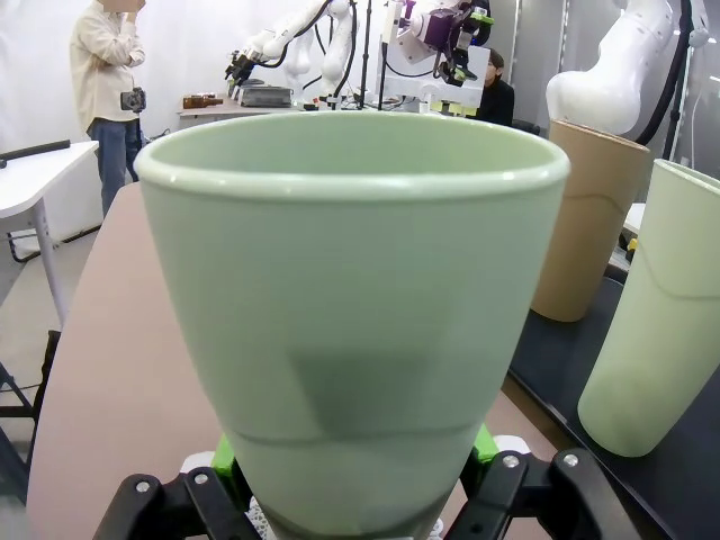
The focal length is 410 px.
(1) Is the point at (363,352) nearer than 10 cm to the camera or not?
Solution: yep
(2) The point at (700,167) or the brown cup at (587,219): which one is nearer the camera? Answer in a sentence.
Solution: Depth-wise, of the point at (700,167) and the brown cup at (587,219), the nearer is the brown cup at (587,219).
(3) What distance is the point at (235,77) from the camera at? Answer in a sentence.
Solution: Looking through the camera, the point at (235,77) is about 185.0 cm away.
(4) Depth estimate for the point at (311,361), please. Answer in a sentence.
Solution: The camera depth at the point at (311,361) is 6.1 cm.
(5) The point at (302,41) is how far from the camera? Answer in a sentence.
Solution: The range from the camera to the point at (302,41) is 220.6 cm.
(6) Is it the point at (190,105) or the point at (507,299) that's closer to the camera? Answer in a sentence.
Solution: Of the point at (190,105) and the point at (507,299), nearest the camera position is the point at (507,299).
